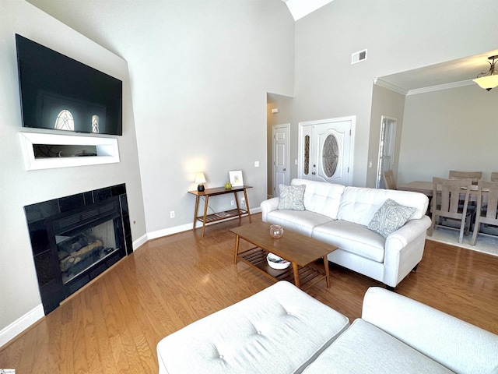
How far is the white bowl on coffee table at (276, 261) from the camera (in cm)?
246.5
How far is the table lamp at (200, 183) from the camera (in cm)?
401.2
